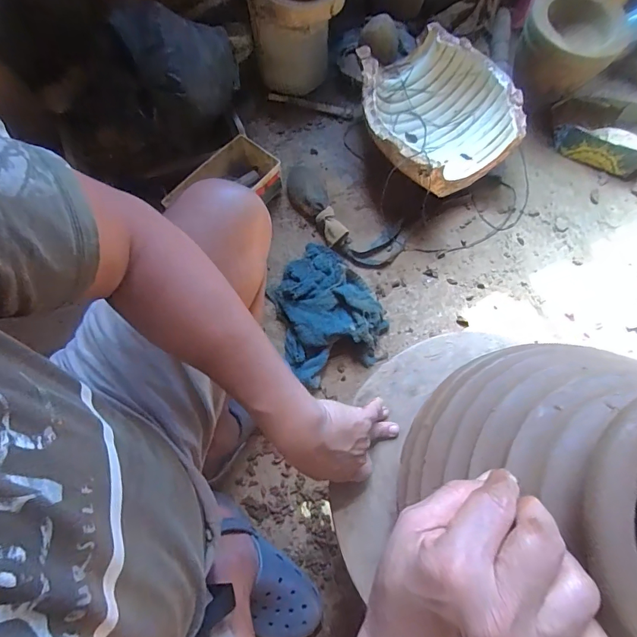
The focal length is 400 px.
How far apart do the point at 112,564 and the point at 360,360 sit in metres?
0.606

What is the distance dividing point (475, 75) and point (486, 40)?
299mm

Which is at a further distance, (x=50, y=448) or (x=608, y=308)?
(x=608, y=308)

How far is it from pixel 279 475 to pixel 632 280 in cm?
85.7

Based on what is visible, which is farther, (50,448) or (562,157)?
(562,157)

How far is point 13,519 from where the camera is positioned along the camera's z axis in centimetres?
18.7

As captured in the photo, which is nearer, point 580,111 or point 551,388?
point 551,388

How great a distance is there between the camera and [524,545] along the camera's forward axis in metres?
0.197

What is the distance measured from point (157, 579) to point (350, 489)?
9.72 inches

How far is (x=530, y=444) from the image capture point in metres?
0.264

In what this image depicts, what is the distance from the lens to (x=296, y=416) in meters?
0.375

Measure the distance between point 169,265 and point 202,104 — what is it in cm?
61.9

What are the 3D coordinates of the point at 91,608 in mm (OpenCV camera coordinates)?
(-131, 167, 229)

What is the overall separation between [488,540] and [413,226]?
0.776 metres

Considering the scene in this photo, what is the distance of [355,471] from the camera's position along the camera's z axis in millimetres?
438

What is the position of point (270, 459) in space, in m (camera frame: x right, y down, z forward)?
(-0.091, 0.265, 0.751)

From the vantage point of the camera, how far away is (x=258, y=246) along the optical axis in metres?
0.464

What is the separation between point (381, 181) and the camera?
0.915 meters

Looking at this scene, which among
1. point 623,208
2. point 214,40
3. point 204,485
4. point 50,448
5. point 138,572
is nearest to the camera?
point 50,448

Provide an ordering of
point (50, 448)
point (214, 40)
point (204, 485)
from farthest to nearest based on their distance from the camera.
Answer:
point (214, 40) > point (204, 485) > point (50, 448)

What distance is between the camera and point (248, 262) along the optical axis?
460mm

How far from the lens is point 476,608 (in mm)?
186

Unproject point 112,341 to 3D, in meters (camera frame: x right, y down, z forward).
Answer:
(-0.233, 0.026, 0.450)
